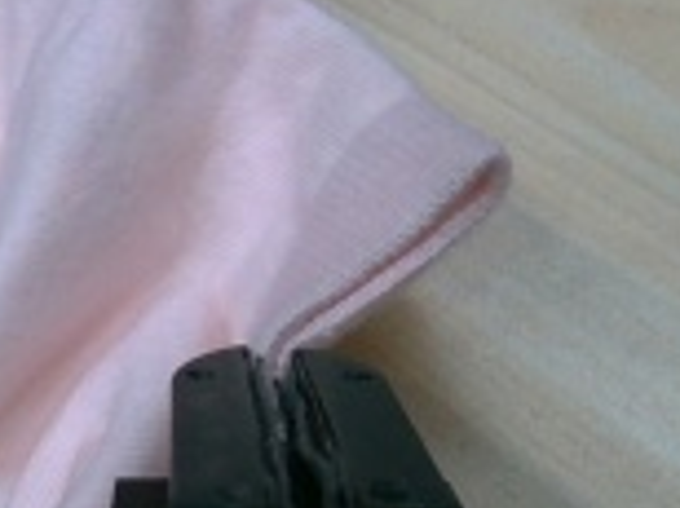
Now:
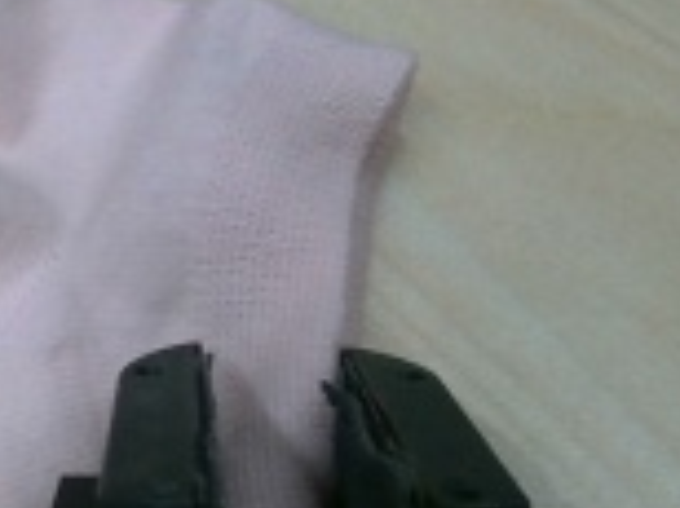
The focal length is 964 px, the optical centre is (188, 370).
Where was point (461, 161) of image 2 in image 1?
out of view
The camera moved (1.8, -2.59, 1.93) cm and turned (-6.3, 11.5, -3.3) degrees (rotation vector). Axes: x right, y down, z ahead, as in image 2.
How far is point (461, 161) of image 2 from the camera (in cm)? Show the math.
Match in image 1: out of view, so can't triangulate
Depth by eye ≈ 12.7 cm
